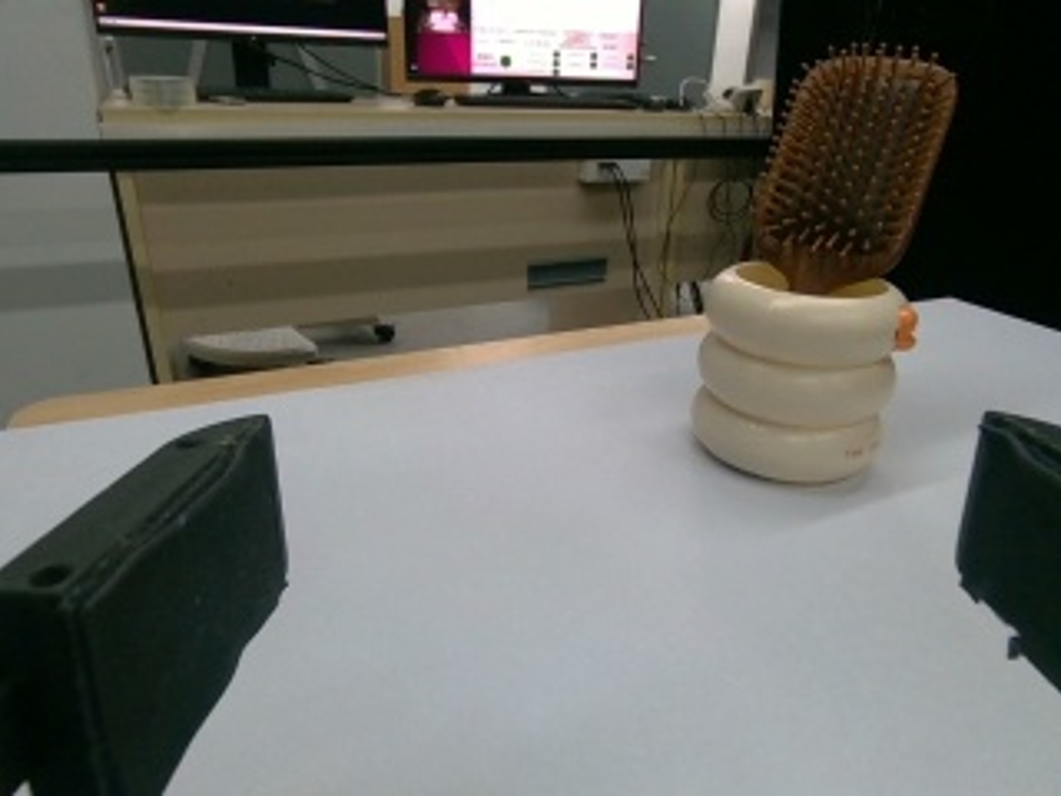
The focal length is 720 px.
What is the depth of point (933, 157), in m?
0.372
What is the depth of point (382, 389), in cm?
47.2
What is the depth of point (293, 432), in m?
0.413
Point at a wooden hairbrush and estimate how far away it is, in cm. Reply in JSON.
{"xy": [853, 147], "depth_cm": 37.4}
